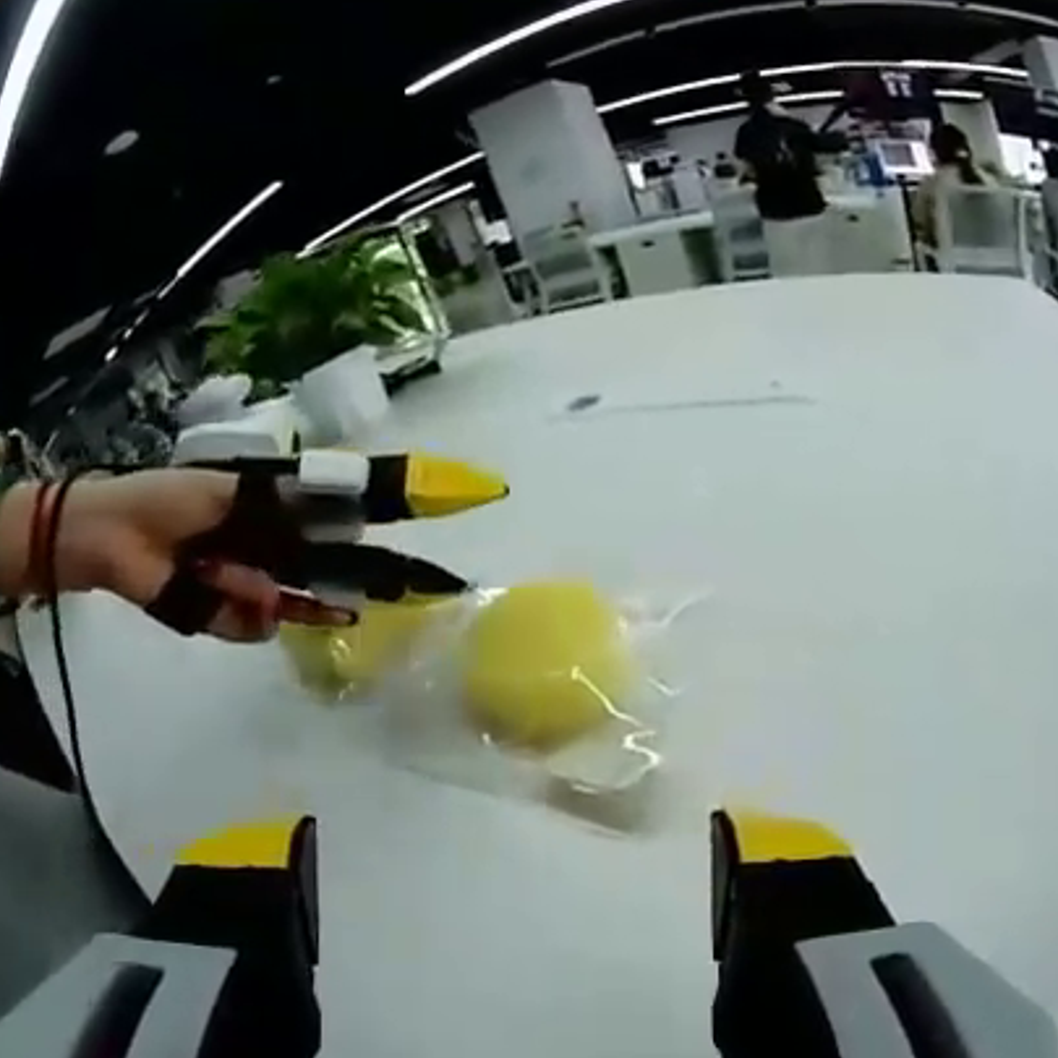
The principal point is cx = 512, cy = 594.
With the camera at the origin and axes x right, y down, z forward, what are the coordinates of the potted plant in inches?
[-11.7, -15.3, 28.6]
